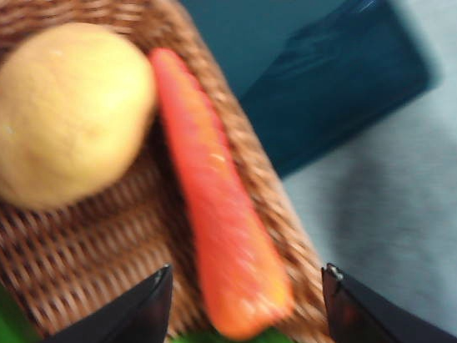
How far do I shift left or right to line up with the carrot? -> left: 1.3 cm
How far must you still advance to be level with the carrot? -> 5.3 cm
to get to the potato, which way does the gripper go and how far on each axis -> left: 7.8 cm, up: 5.0 cm, forward: 4.9 cm
